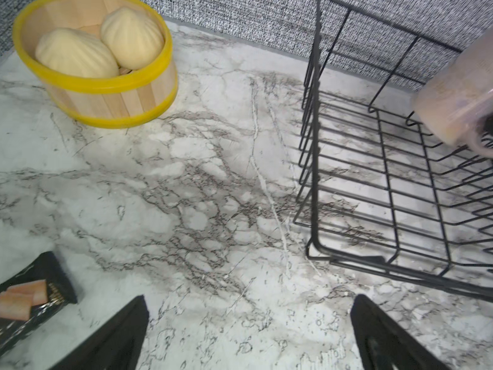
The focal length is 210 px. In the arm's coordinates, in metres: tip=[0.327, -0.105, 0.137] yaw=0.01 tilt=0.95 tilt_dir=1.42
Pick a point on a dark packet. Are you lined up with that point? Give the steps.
Dark packet: at (7, 307)
Where the gripper would land if lowered straight down: (218, 301)
Error right in the image ≈ -0.165 m
Error up in the image ≈ -0.002 m
Image right, in the arm's axes = (cos(yaw), sin(yaw)) = (cos(0.01), sin(0.01)) = (1.000, 0.010)
Image up, in the arm's axes = (-sin(yaw), cos(yaw)) = (-0.010, 1.000)
Move = error right × image right + error up × image up = -0.165 × (1.000, 0.010) + (-0.002) × (-0.010, 1.000) = (-0.165, -0.004) m
Target = tip + move = (0.327, -0.105) + (-0.165, -0.004) = (0.162, -0.109) m
Distance to move = √((-0.165)² + (-0.004)²) = 0.165 m
Lined up (within 0.02 m)? 0.165 ≥ 0.02, so no
